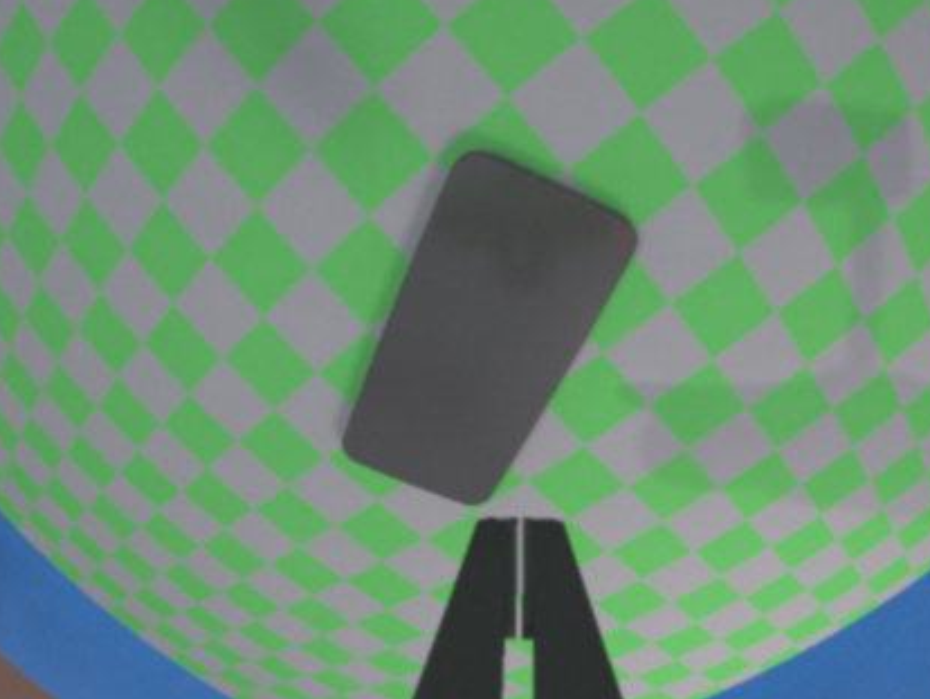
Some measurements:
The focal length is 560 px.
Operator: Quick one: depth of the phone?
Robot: 20.6 centimetres
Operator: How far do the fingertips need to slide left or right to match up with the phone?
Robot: left: 1.4 centimetres
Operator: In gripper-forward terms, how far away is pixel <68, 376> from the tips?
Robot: 9.1 centimetres
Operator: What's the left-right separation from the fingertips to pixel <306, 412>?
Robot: left: 9.6 centimetres
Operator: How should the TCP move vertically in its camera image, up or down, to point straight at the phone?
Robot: up
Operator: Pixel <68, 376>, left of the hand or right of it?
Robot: left
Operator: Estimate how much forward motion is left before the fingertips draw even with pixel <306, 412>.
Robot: 9.1 centimetres
